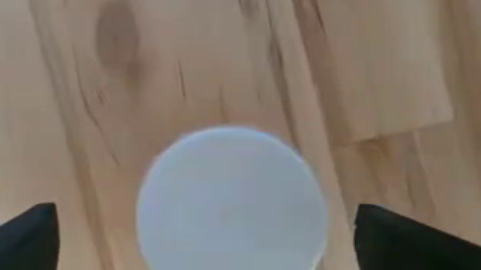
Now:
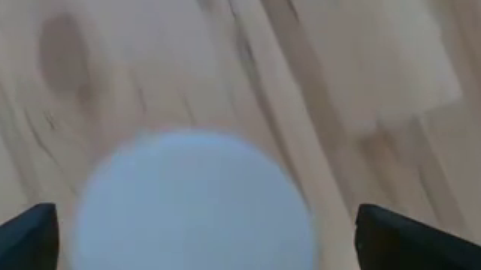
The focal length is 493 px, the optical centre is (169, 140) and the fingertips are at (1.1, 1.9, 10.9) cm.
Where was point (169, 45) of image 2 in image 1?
[211, 41]
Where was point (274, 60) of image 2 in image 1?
[299, 67]
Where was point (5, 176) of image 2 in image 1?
[56, 140]
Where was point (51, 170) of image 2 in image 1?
[96, 137]
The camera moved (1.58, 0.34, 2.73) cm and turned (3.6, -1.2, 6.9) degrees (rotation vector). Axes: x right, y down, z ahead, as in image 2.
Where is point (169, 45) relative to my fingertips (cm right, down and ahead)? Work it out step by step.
In image 1: (211, 41)
Lens distortion: small
Without the rotation = (211, 41) rotated by (-3.6, 1.2, -6.9) degrees = (211, 68)
Parallax in x = 211 - 169 = 42 px
Pixels from centre = 211 - 169 = 42 px
Depth = (focal length · move right - pixels from centre · move ahead) / parallax = (493 · 1.58 - 42 · 2.73) / 42 = (778.94 - 114.66) / 42 = 664.28 / 42 = 15.8 cm
Right of the camera = (x - centre x) · depth / focal length = (169 - 169) · 15.8 / 493 = 0.0 cm
Down from the camera = (y - centre y) · depth / focal length = (45 - 140) · 15.8 / 493 = -3.0 cm
From the fingertips = (right, down, depth) - fingertips = (0.0, -3.0, 15.8) - (1.1, 1.9, 10.9) = (-1.1, -4.9, 4.9) cm
Between the fingers? no
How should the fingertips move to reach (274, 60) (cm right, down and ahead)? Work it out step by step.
In image 1: (299, 67)
Lens distortion: small
Without the rotation = (299, 67) rotated by (-3.6, 1.2, -6.9) degrees = (301, 82)
Parallax in x = 301 - 274 = 27 px
Pixels from centre = 301 - 169 = 132 px
Depth = (focal length · move right - pixels from centre · move ahead) / parallax = (493 · 1.58 - 132 · 2.73) / 27 = (778.94 - 360.36) / 27 = 418.58 / 27 = 15.5 cm
Right of the camera = (x - centre x) · depth / focal length = (274 - 169) · 15.5 / 493 = 3.3 cm
Down from the camera = (y - centre y) · depth / focal length = (60 - 140) · 15.5 / 493 = -2.5 cm
From the fingertips = (right, down, depth) - fingertips = (3.3, -2.5, 15.5) - (1.1, 1.9, 10.9) = (2.2, -4.4, 4.6) cm
Between the fingers? no
